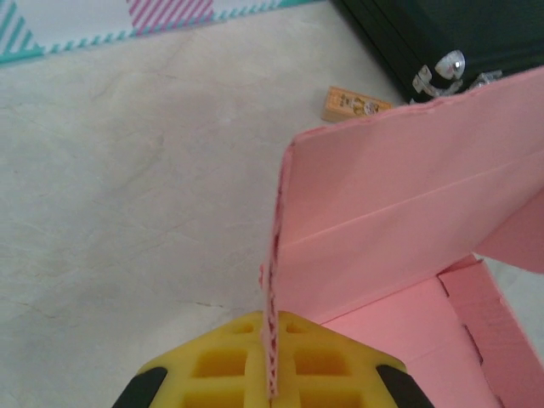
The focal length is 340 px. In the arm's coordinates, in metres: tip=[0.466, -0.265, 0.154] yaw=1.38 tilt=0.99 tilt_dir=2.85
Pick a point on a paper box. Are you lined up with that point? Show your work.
Paper box: pixel (469, 152)
Going straight down, the gripper lands at: (237, 367)
Gap right in the picture ≈ 0.064 m
Gap up in the picture ≈ 0.054 m
Picture right, in the arm's axes = (cos(yaw), sin(yaw)) = (cos(1.38), sin(1.38)) = (0.190, 0.982)
Picture up, in the arm's axes = (-sin(yaw), cos(yaw)) = (-0.982, 0.190)
Move = gap right · picture right + gap up · picture up = 0.064 · (0.190, 0.982) + 0.054 · (-0.982, 0.190) = (-0.041, 0.073) m
Target = tip + move = (0.466, -0.265) + (-0.041, 0.073) = (0.425, -0.192) m
Distance to move = √((-0.041)² + 0.073²) = 0.084 m
Lined up (within 0.02 m)? 0.084 ≥ 0.02, so no
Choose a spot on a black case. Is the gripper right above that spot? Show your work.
Black case: pixel (444, 47)
Going straight down, the gripper lands at: (237, 367)
Gap right in the picture ≈ 0.153 m
Gap up in the picture ≈ 0.229 m
Picture right, in the arm's axes = (cos(yaw), sin(yaw)) = (cos(1.38), sin(1.38)) = (0.190, 0.982)
Picture up, in the arm's axes = (-sin(yaw), cos(yaw)) = (-0.982, 0.190)
Move = gap right · picture right + gap up · picture up = 0.153 · (0.190, 0.982) + 0.229 · (-0.982, 0.190) = (-0.196, 0.194) m
Target = tip + move = (0.466, -0.265) + (-0.196, 0.194) = (0.270, -0.071) m
Distance to move = √((-0.196)² + 0.194²) = 0.276 m
Lined up (within 0.02 m)? 0.276 ≥ 0.02, so no
